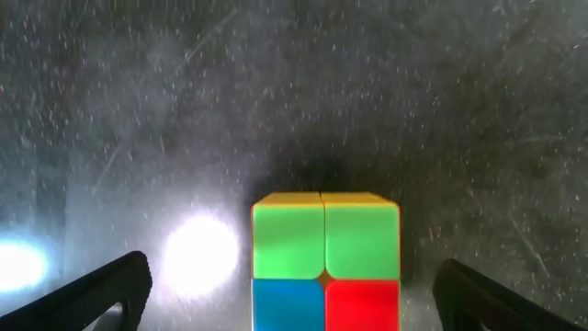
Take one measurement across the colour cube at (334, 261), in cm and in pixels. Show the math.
Real span ≈ 4.7 cm
Opposite edges: (253, 261), (399, 261)
Span in the image = 399 - 253 = 146 px
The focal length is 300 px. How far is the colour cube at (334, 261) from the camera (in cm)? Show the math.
Distance = focal length * real span / span in the image = 300 * 4.7 / 146 = 9.7 cm
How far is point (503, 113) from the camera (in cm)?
14.5
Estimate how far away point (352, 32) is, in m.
0.153
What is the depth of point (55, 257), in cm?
16.2
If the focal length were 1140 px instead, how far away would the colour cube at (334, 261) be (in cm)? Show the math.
Distance = focal length * real span / span in the image = 1140 * 4.7 / 146 = 36.7 cm
